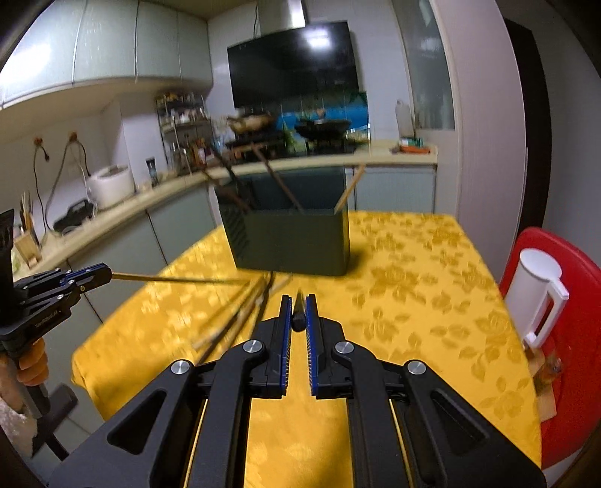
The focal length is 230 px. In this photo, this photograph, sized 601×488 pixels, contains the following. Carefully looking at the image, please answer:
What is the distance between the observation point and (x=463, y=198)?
0.646m

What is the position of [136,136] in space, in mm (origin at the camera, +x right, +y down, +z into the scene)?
(-996, -679, 1043)

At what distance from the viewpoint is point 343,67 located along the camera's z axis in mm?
1076

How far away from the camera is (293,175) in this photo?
0.355 m

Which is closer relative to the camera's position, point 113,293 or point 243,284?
point 243,284

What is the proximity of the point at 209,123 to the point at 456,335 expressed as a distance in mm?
1904

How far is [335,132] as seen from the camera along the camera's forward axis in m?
1.127

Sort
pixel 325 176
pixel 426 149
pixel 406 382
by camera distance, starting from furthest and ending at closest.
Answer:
1. pixel 426 149
2. pixel 325 176
3. pixel 406 382

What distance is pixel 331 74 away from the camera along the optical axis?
111.8cm

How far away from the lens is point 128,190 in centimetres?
98.0

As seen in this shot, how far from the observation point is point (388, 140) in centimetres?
134.3

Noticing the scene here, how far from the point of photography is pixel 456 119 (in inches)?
21.34

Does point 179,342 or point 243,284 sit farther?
point 243,284

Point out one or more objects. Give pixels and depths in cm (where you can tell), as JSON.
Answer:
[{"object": "light brown chopstick", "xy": [169, 279]}, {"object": "white mug", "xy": [537, 285]}, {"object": "box", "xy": [293, 240], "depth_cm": 36.2}, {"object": "red stool", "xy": [571, 338]}]

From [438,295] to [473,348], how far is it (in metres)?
0.106

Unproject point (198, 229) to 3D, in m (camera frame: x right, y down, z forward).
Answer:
(-0.550, -0.093, 1.191)

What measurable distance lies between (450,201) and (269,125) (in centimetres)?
106.2

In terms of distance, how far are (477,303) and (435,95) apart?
0.938m
